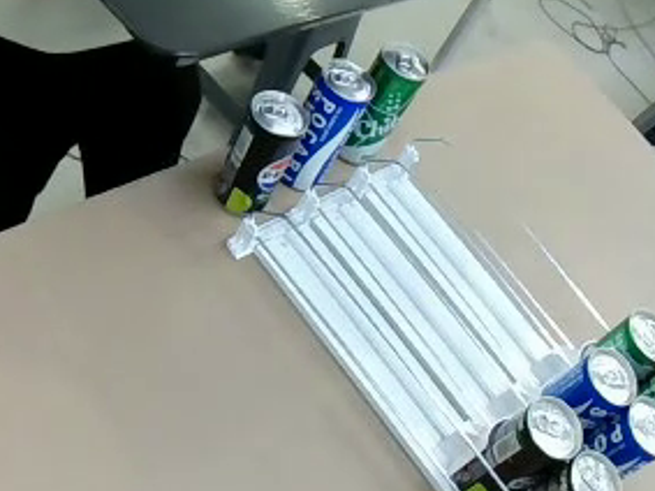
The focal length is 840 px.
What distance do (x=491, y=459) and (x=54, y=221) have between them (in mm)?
409

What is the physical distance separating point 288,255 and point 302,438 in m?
0.172

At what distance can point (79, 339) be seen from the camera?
0.630 m

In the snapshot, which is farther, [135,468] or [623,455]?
[623,455]

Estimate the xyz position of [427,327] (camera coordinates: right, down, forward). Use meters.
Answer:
(0.094, 0.075, 0.778)

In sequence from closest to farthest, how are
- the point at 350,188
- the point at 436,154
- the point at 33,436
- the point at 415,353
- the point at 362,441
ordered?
the point at 33,436 → the point at 362,441 → the point at 415,353 → the point at 350,188 → the point at 436,154

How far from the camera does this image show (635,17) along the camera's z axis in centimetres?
358.1

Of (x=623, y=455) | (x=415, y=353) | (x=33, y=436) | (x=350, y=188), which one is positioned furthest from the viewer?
(x=350, y=188)

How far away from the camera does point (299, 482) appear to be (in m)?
0.640

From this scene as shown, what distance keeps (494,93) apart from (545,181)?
0.138 m

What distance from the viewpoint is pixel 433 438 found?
0.709 metres

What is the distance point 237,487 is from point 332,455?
0.089 metres

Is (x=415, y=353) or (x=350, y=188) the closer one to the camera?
(x=415, y=353)

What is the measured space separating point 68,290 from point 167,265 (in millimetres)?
91

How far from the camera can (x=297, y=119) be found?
2.313 feet

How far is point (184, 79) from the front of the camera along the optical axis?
1.108 m

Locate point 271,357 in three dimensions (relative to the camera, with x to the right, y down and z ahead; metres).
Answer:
(-0.046, 0.093, 0.695)

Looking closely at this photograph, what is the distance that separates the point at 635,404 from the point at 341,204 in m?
0.337

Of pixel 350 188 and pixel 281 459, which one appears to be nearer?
pixel 281 459

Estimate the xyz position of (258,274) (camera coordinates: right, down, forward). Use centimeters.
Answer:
(-6.1, 2.5, 73.6)

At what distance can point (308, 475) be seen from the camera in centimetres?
64.7

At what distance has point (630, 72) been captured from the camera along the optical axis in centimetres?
322.3

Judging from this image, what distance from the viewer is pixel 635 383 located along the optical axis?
0.654m
